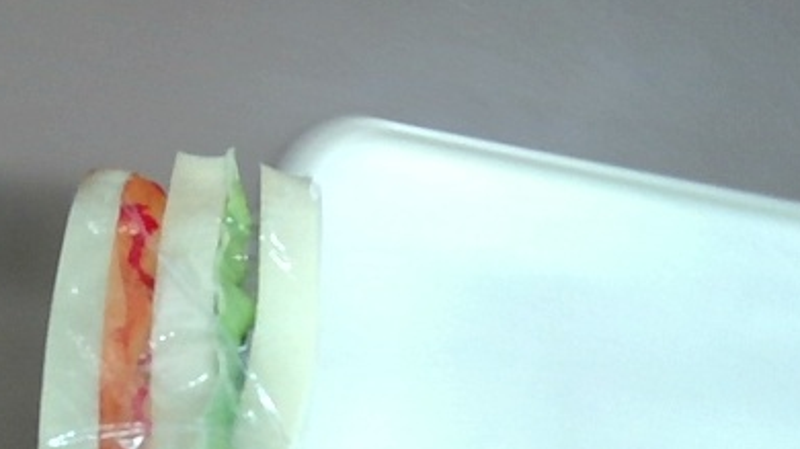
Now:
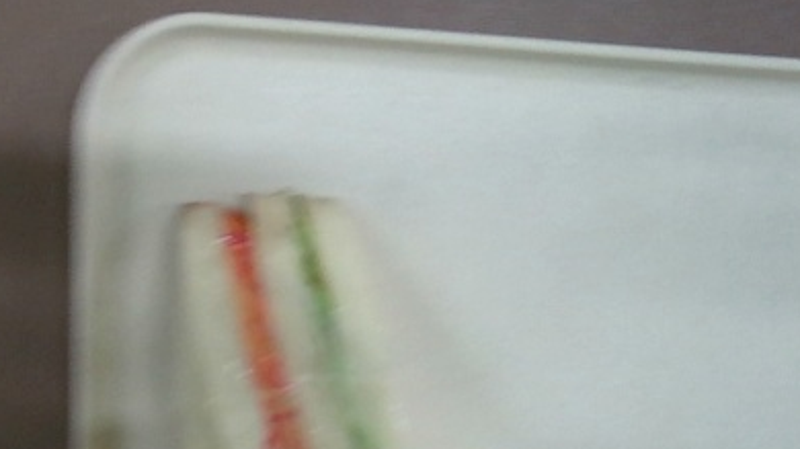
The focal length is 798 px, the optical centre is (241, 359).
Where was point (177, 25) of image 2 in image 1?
[349, 120]
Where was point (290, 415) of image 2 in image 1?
moved
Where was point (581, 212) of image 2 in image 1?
[612, 282]
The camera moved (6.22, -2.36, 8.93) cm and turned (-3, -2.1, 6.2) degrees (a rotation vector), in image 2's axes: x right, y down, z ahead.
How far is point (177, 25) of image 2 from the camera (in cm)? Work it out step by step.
Match in image 1: (349, 120)
Lens distortion: small
Without the rotation = (349, 120) rotated by (3, 2.1, -6.2) degrees = (352, 60)
Shift in x = 352 - 177 = 175 px
Pixels from centre = 352 - 241 = 111 px
Depth = (focal length * move right - pixels from centre * move ahead) / shift = (798 * 6.22 - 111 * 8.93) / 175 = (4963.56 - 991.23) / 175 = 3972.33 / 175 = 22.7 cm
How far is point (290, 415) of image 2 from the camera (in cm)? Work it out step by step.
Match in image 1: it moved, so can't triangulate
Estimated depth: about 19.7 cm
